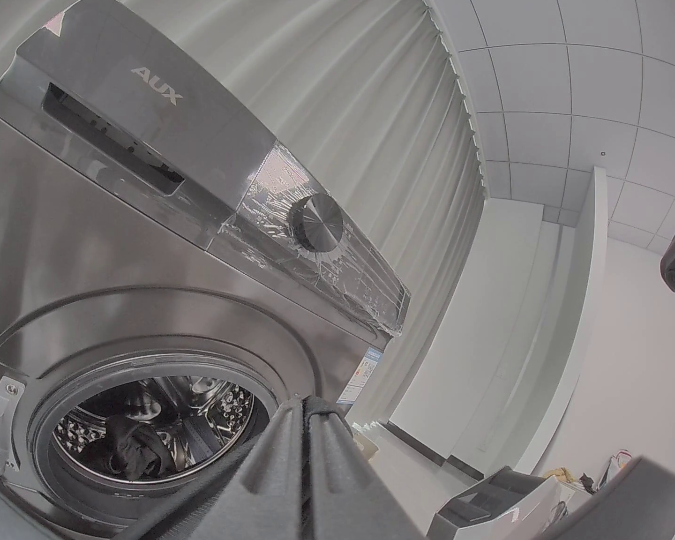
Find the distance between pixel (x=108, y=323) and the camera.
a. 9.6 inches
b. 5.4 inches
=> b
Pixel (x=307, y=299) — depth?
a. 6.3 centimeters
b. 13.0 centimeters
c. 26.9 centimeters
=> c
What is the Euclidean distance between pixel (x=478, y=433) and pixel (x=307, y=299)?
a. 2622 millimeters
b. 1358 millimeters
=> a
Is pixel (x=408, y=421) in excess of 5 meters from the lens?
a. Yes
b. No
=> b
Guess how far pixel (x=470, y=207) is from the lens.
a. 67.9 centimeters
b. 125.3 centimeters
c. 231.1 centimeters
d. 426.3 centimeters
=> c
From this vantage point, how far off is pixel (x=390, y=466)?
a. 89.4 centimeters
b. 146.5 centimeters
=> b
